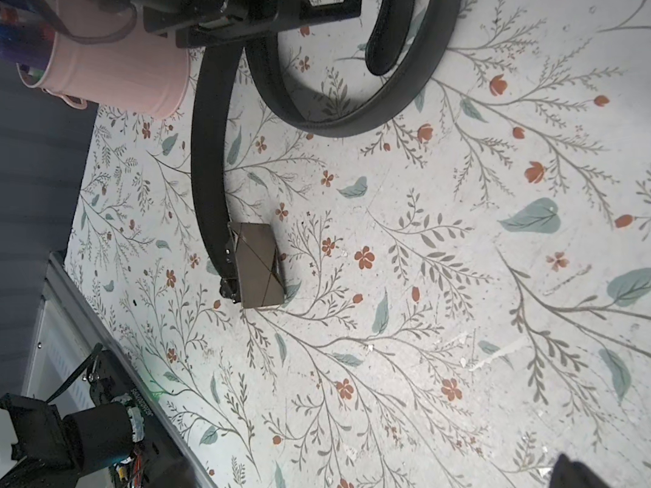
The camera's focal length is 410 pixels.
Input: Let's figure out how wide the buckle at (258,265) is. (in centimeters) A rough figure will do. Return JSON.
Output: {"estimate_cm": 4}
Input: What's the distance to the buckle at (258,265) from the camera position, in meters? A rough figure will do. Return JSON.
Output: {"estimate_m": 0.34}
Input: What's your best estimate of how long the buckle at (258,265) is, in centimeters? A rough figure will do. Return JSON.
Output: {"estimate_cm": 7}
